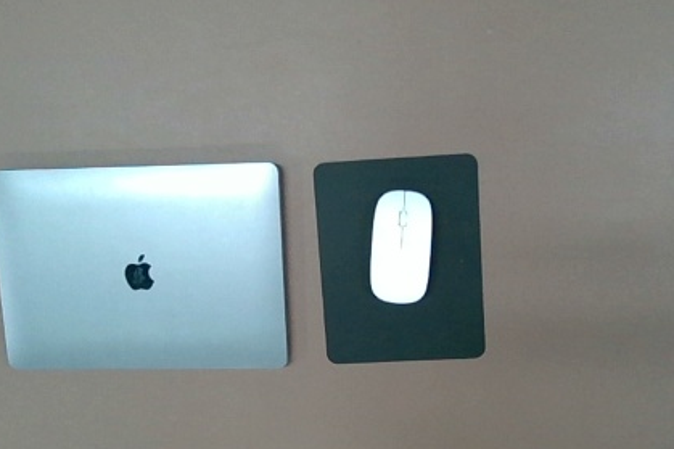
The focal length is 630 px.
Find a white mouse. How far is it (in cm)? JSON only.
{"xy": [401, 248], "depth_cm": 62.0}
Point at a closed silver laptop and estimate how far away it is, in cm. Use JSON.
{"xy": [139, 267], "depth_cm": 64.5}
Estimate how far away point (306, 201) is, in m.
0.636
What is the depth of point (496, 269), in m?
0.636
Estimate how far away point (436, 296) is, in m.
0.641
